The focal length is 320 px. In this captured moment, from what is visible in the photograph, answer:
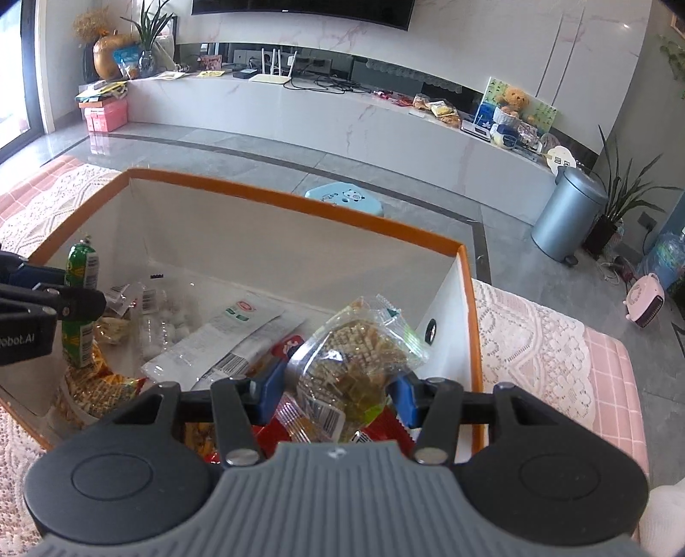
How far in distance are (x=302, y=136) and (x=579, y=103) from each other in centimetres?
145.1

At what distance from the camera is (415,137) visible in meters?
1.281

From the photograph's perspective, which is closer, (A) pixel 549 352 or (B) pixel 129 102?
(A) pixel 549 352

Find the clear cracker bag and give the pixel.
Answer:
[355, 355]

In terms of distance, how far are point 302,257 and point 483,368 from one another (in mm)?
220

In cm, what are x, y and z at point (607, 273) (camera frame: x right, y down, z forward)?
(145.9, -8.7, 129.4)

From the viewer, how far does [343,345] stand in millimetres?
126

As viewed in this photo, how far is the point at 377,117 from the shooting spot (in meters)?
1.259

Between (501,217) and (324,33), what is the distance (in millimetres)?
1262

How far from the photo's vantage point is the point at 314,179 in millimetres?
1280

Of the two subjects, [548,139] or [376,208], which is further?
[548,139]

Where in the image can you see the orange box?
(296, 201)

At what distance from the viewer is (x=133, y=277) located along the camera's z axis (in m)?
0.256

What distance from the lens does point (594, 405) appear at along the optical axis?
0.944ft

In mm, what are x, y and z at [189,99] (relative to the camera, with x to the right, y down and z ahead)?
(-806, -1012, 1342)

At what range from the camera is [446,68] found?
1203mm

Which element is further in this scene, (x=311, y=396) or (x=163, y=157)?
(x=163, y=157)

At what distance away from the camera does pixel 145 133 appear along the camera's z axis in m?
1.408

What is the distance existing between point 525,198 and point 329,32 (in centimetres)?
126.0
